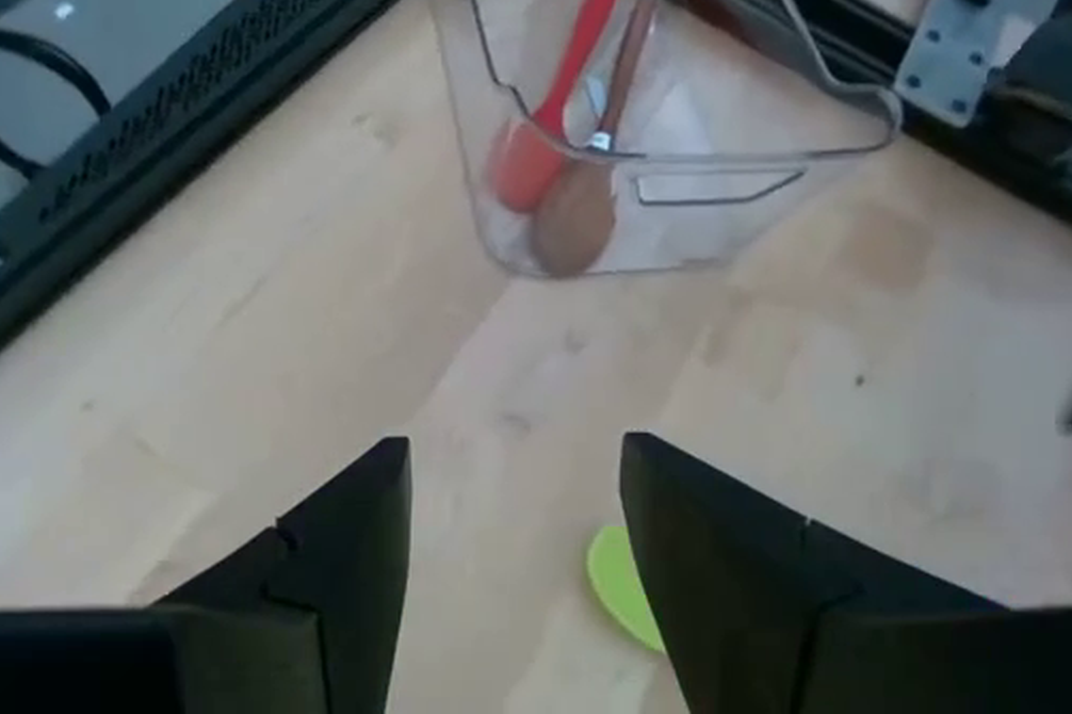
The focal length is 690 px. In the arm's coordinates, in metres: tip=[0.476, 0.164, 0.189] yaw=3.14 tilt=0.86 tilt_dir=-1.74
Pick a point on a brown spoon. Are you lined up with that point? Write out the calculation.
Brown spoon: pixel (572, 216)
Going straight down, the gripper lands at: (385, 610)
Error right in the image ≈ 0.076 m
Error up in the image ≈ 0.171 m
Image right, in the arm's axes = (cos(yaw), sin(yaw)) = (cos(3.14), sin(3.14)) = (-1.000, 0.002)
Image up, in the arm's axes = (-sin(yaw), cos(yaw)) = (-0.002, -1.000)
Move = error right * image right + error up * image up = 0.076 * (-1.000, 0.002) + 0.171 * (-0.002, -1.000) = (-0.076, -0.171) m
New position = tip + move = (0.476, 0.164) + (-0.076, -0.171) = (0.400, -0.007) m
Length of the move = sqrt((-0.076)^2 + (-0.171)^2) = 0.187 m
Lined up (within 0.02 m)? 0.187 >= 0.02, so no
